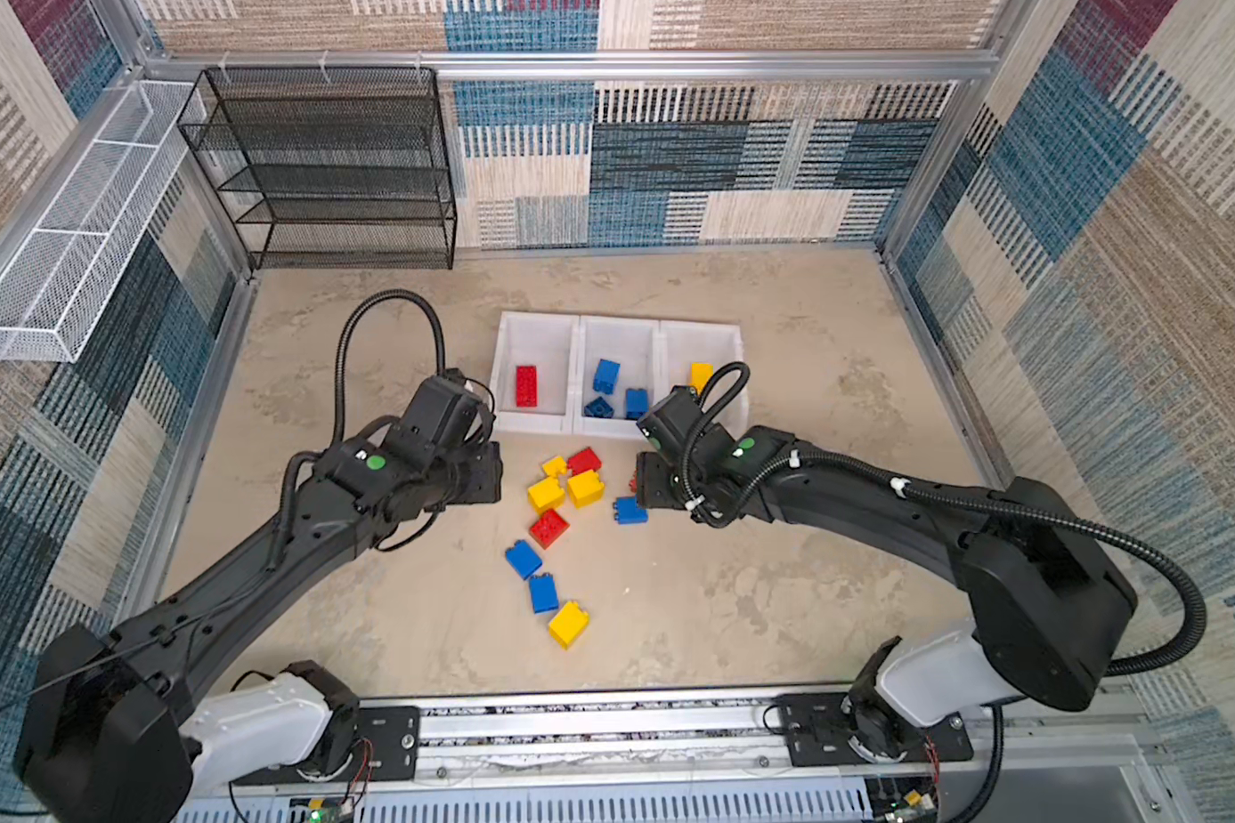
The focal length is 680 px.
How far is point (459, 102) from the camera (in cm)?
103.3
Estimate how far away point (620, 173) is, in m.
1.146
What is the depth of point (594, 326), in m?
1.031
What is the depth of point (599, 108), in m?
1.048
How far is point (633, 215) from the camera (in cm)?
121.5
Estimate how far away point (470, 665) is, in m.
0.804
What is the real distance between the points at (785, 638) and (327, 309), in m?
0.848
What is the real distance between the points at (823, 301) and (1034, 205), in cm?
32.6
